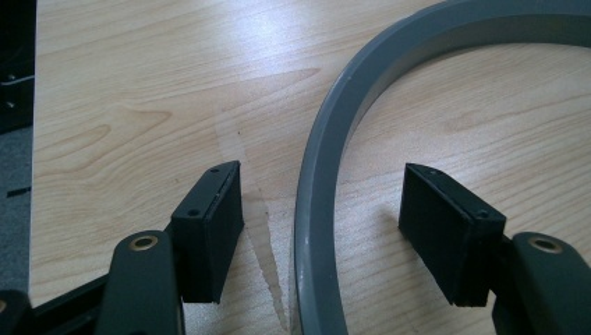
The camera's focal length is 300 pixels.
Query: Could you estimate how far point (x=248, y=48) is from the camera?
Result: 6.1in
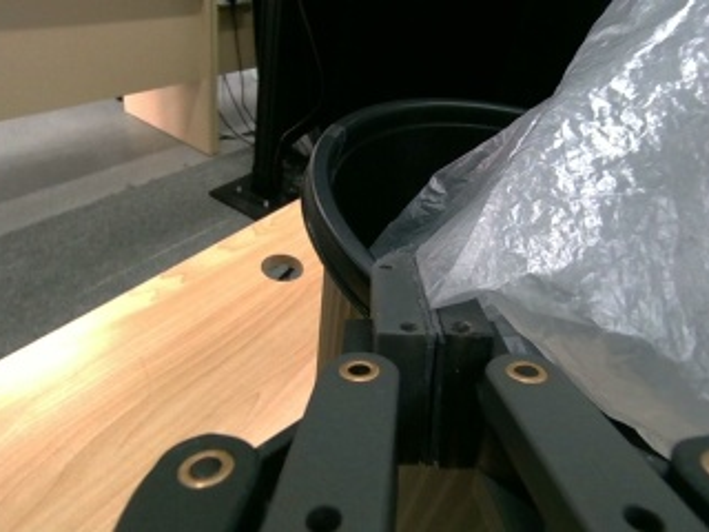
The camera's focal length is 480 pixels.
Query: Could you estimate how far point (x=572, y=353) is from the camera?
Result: 4.3in
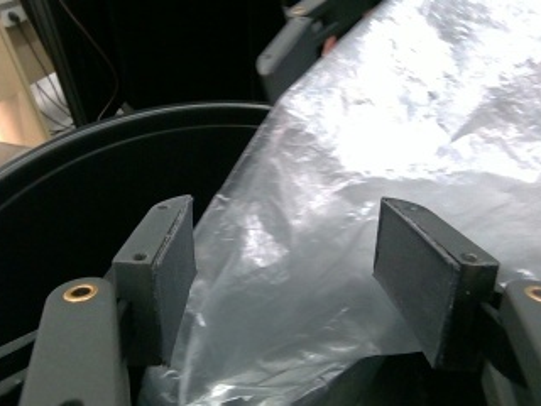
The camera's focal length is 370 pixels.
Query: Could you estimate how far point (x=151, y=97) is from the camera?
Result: 61.5in
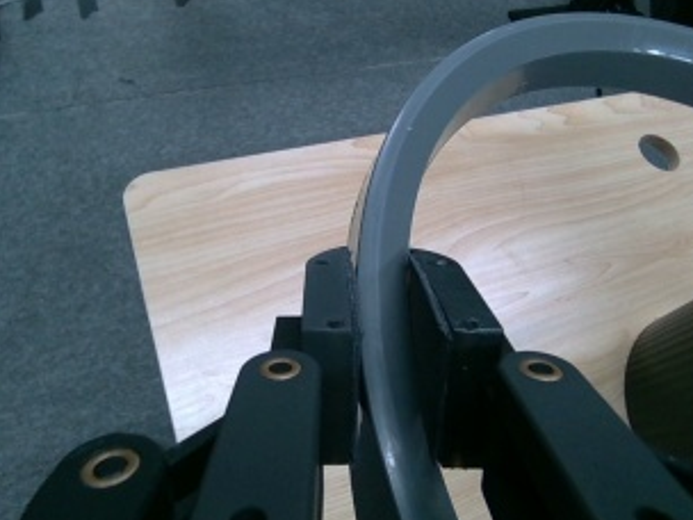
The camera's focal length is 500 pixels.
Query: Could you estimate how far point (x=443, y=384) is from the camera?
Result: 3.1in
